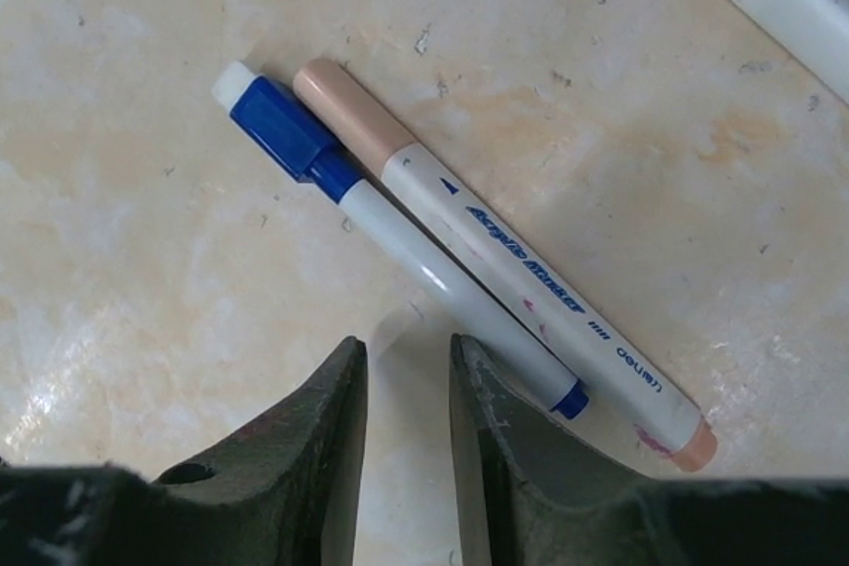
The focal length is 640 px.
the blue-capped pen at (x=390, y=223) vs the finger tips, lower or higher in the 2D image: higher
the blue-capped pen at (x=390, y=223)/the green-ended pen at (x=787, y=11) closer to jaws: blue-capped pen
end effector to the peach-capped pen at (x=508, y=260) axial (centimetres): 0.9
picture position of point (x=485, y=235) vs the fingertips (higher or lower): higher
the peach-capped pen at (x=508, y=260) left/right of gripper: right
